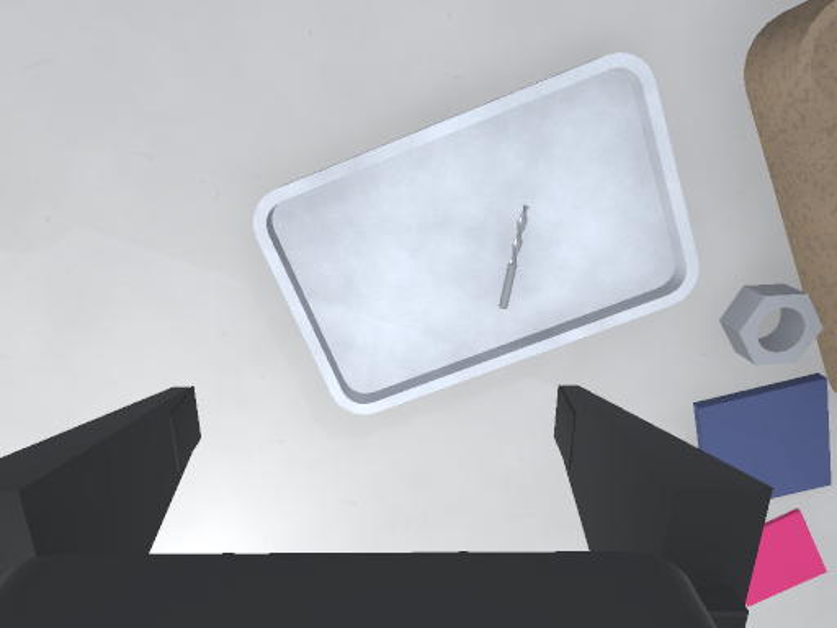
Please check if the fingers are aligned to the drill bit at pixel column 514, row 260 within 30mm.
No.
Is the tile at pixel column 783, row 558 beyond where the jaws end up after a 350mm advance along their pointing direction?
No.
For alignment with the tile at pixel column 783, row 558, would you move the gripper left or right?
Right.
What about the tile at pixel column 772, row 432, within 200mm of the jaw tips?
No.
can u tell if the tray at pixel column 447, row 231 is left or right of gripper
Right.
